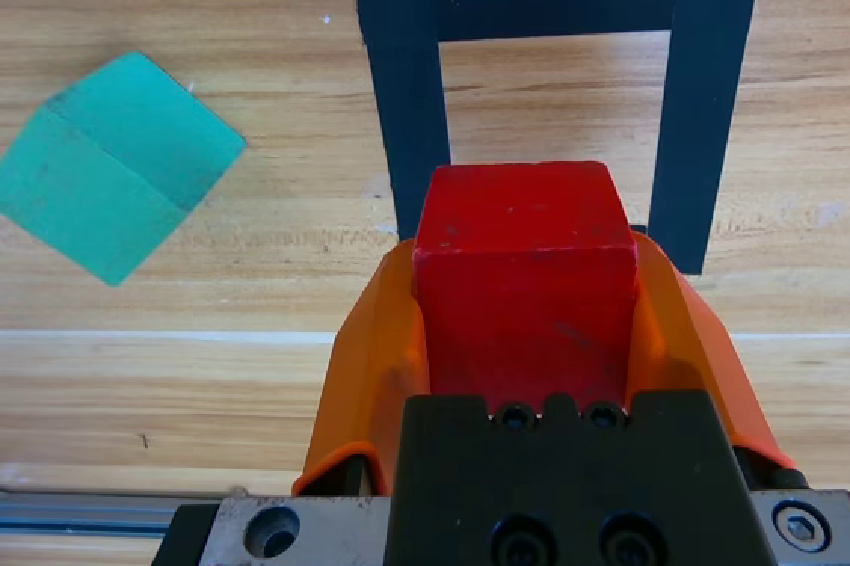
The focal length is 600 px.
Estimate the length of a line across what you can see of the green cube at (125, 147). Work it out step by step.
Real span ≈ 5.5 cm
Opposite edges: (46, 242), (178, 85)
Apparent span = √((178 - 46)² + (242 - 85)²) = 205 px
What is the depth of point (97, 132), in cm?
14.2
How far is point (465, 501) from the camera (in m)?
0.063
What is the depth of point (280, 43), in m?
0.165
